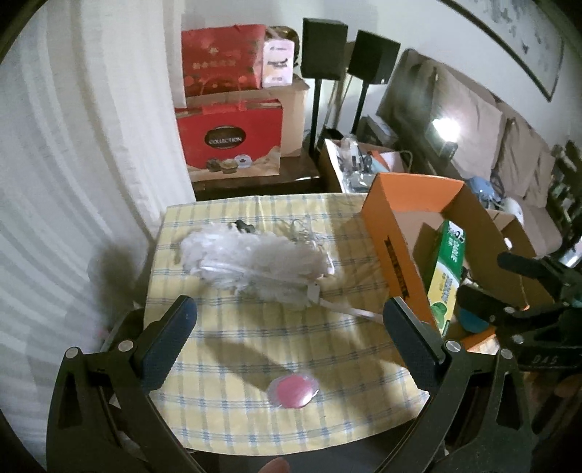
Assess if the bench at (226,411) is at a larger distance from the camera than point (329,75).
No.

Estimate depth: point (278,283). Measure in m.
0.277 m.

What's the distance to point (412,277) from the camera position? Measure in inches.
9.6 in.

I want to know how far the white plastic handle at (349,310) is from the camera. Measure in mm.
274 mm.

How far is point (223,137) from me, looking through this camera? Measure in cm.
56.4 cm.

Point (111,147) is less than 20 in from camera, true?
Yes.

